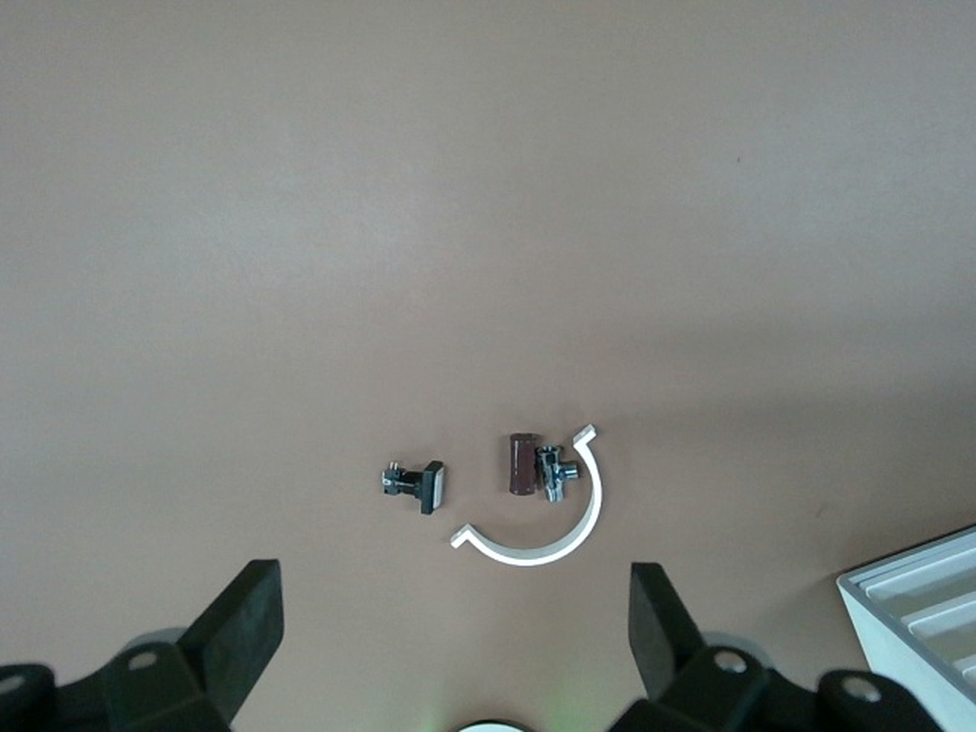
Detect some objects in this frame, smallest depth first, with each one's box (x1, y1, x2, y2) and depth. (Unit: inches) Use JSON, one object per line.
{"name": "brown cylinder", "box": [509, 433, 538, 496], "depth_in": 24.4}
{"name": "metal pipe fitting", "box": [537, 445, 580, 503], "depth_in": 24.6}
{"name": "white curved plastic strip", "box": [450, 424, 602, 567], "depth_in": 25.4}

